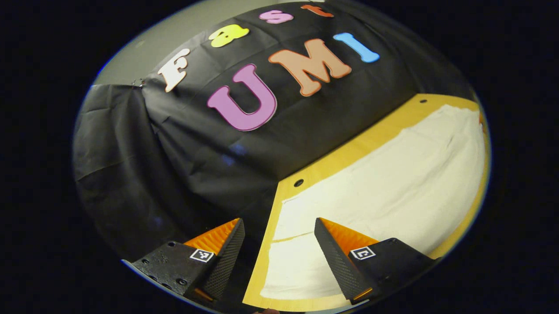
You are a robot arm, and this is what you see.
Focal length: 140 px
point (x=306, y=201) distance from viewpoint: 46 cm
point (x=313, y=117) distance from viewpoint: 64 cm
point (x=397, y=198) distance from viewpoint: 21 cm
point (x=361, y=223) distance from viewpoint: 23 cm
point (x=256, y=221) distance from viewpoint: 82 cm
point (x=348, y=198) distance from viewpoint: 34 cm
